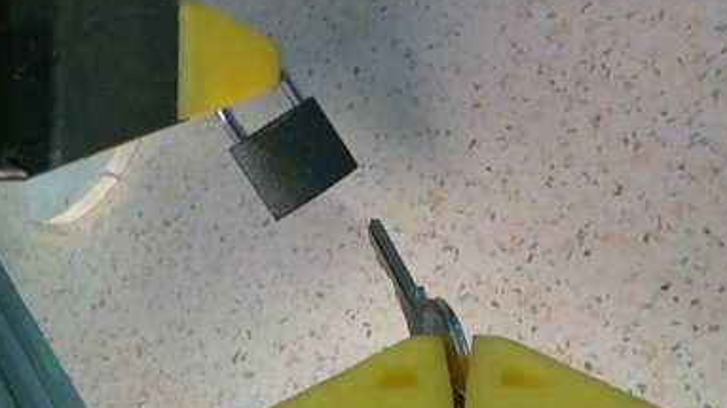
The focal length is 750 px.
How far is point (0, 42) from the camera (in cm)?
19.5
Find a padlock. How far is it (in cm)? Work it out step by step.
Location: (293, 156)
Edge pixels: (242, 172), (328, 116)
Span in pixels = sqrt((328 - 242)**2 + (172 - 116)**2) = 103 px
Actual span ~ 3.2 cm
Depth = focal length * actual span / span in pixels = 750 * 3.2 / 103 = 23.3 cm
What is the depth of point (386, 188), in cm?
28.0
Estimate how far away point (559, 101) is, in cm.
25.1
